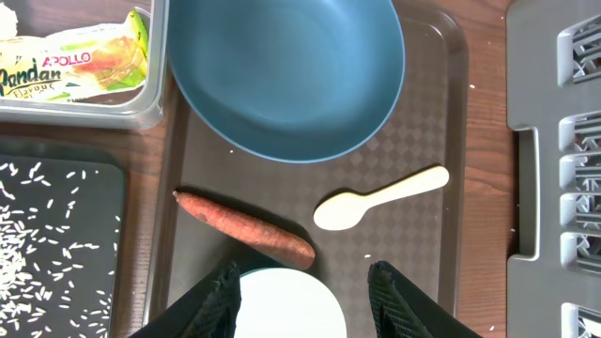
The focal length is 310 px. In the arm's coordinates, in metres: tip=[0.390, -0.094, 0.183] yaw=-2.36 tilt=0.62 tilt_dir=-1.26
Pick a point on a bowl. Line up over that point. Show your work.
Bowl: pixel (288, 65)
Where the gripper would land: (239, 226)
Error right in the picture ~ 0.045 m
Error up in the picture ~ 0.153 m
Picture right, in the arm's axes = (cos(yaw), sin(yaw)) = (cos(-2.36), sin(-2.36)) = (-0.710, -0.704)
Picture up, in the arm's axes = (-sin(yaw), cos(yaw)) = (0.704, -0.710)
Move = error right * picture right + error up * picture up = 0.045 * (-0.710, -0.704) + 0.153 * (0.704, -0.710) = (0.076, -0.140) m
Goal = tip + move = (0.390, -0.094) + (0.076, -0.140) = (0.466, -0.234) m
Distance to move = sqrt(0.076**2 + (-0.140)**2) = 0.159 m
Already lined up (within 0.02 m)? 0.159 >= 0.02, so no
